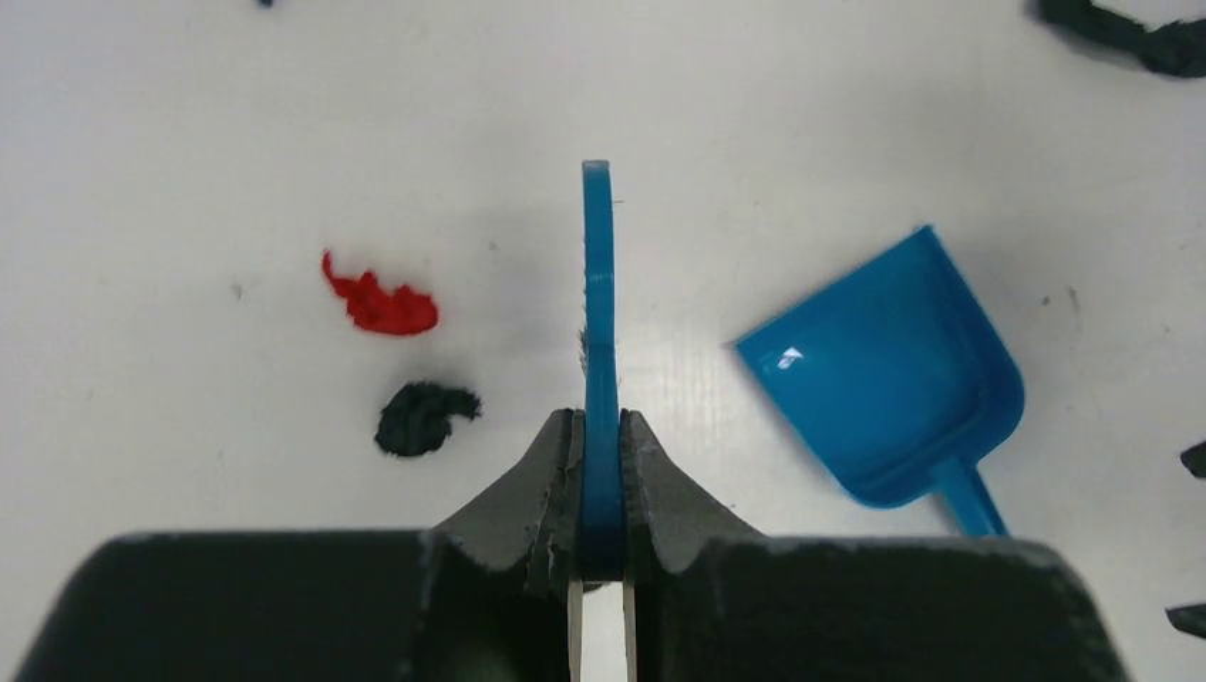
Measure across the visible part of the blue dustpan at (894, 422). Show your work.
Physical span ≈ 10.9 cm
Endpoints: (826, 465), (1008, 353)
Span in the image = √((1008 − 826)² + (465 − 353)²) = 214 px
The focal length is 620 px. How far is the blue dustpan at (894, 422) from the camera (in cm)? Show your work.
Depth = focal length × physical span ÷ span in the image = 620 × 10.9 ÷ 214 = 31.6 cm
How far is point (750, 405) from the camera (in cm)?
32.6
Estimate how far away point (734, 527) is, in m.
0.080
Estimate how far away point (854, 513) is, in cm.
33.0
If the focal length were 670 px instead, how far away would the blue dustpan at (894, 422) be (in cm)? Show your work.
Depth = focal length × physical span ÷ span in the image = 670 × 10.9 ÷ 214 = 34.1 cm
